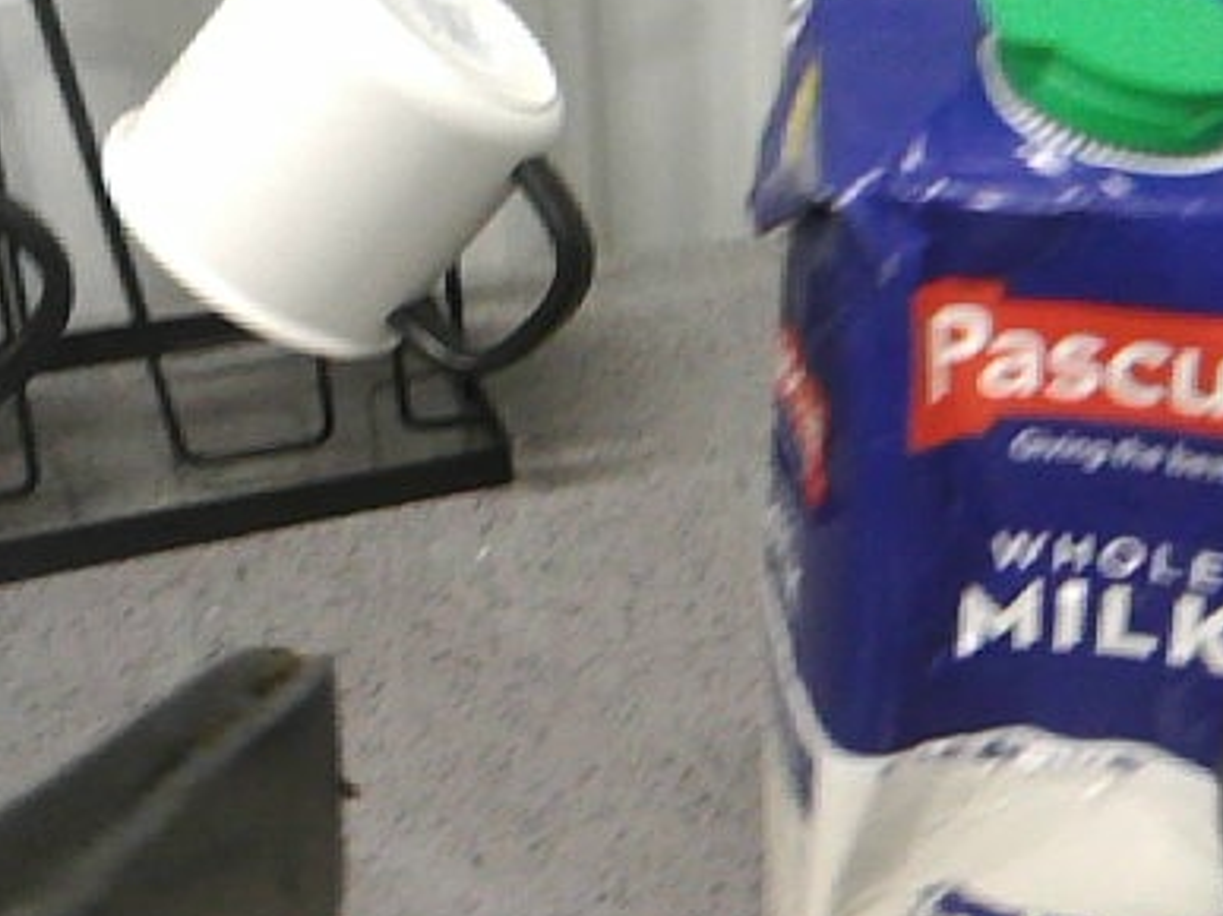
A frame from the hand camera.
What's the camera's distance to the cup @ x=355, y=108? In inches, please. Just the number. 14.7
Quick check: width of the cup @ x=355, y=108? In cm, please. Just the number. 11.5
